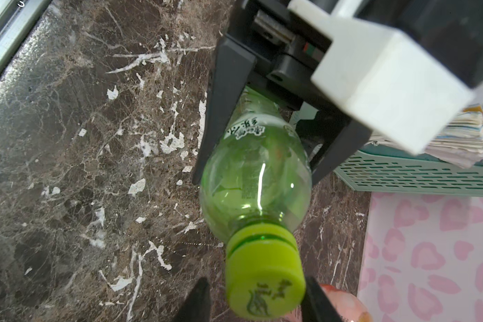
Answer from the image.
The bottle located at [256, 176] needs to end up where the yellow-green cap located at [265, 282] is; how far left/right, up/down and forward/back should it go by the camera's axes? (Unit: mm) Answer: 3 mm to the right, 32 mm down, 28 mm back
Is the yellow-green cap located at [265, 282] too wide to be grasped by fingers that can open only to 10 mm? Answer: yes
